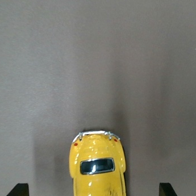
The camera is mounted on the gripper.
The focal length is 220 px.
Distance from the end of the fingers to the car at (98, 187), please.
roughly 0.6 cm
